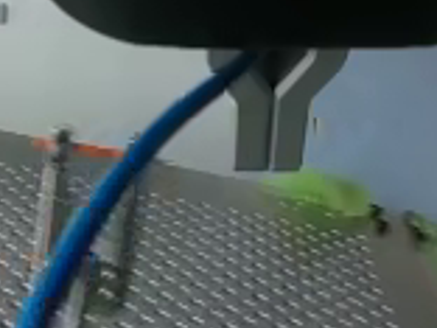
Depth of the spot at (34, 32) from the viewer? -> 113.4 centimeters
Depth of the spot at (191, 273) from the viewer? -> 54.6 centimeters
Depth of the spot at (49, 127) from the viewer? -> 118.5 centimeters
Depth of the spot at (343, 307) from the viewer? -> 54.5 centimeters
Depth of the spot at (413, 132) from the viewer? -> 87.6 centimeters
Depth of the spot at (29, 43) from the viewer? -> 113.9 centimeters
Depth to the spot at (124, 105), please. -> 116.9 centimeters
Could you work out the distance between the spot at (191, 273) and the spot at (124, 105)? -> 65.1 centimeters
